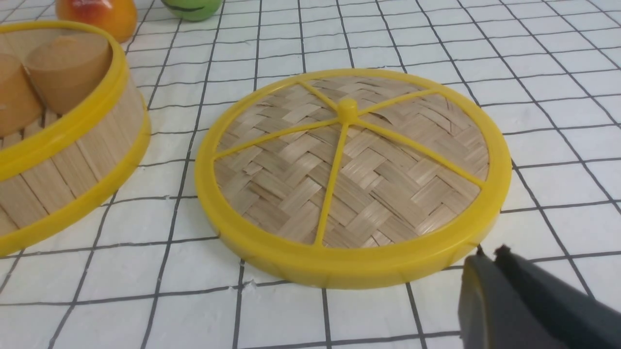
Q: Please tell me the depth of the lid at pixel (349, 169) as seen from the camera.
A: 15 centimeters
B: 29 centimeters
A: B: 29 centimeters
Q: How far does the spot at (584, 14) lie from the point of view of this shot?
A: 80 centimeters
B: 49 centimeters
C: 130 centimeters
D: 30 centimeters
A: B: 49 centimeters
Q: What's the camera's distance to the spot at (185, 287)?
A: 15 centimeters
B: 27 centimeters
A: B: 27 centimeters
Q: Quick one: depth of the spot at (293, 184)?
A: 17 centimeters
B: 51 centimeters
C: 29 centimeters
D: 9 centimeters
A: C: 29 centimeters
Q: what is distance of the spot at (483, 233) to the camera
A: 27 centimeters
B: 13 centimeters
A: A: 27 centimeters
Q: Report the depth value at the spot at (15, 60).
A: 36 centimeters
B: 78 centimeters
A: A: 36 centimeters
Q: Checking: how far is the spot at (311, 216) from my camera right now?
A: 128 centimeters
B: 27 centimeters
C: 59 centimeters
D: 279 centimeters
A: B: 27 centimeters
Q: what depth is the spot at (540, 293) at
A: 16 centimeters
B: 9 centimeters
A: B: 9 centimeters
